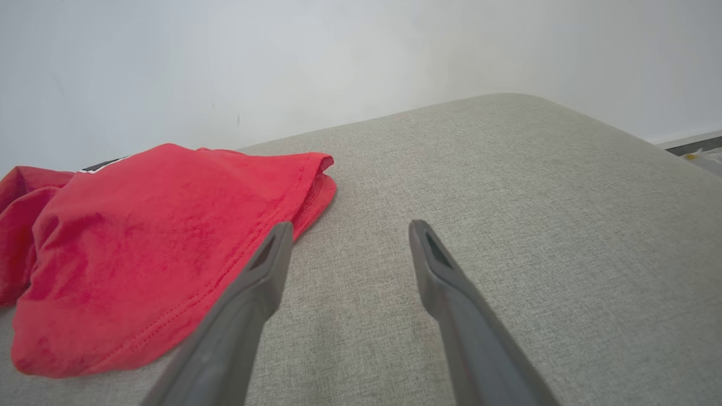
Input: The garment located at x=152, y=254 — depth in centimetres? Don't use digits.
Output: Eighteen centimetres
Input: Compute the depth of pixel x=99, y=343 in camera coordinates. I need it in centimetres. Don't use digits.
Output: Fifteen centimetres
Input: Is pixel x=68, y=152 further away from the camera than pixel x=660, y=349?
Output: Yes
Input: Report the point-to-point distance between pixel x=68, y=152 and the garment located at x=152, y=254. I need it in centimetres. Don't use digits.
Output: Fifty-eight centimetres
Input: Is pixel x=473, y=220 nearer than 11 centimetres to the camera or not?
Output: No
